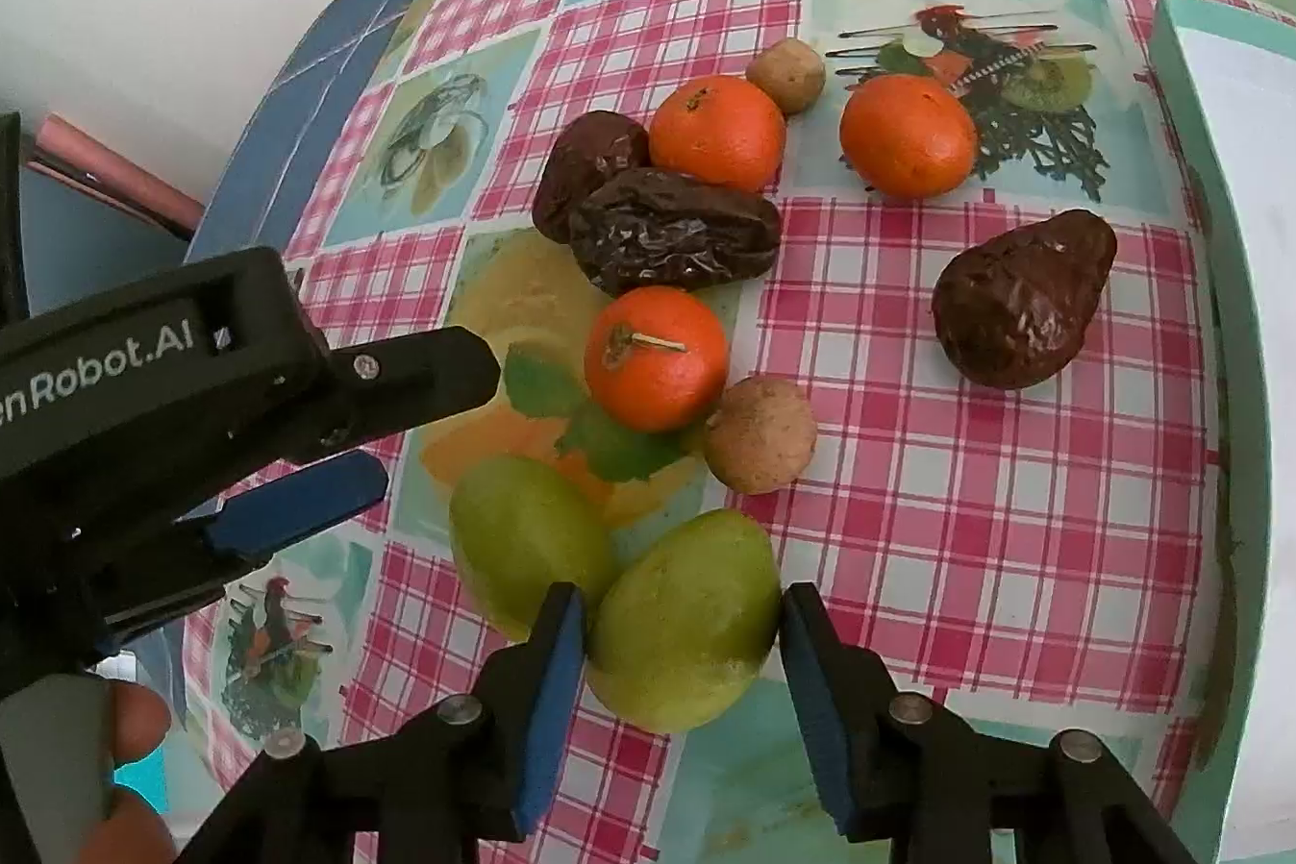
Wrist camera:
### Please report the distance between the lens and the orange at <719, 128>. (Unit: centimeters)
13.9 centimeters

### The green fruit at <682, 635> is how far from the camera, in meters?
0.103 meters

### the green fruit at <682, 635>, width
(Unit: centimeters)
3.3 centimeters

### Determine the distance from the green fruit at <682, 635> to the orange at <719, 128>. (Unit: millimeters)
124 millimeters

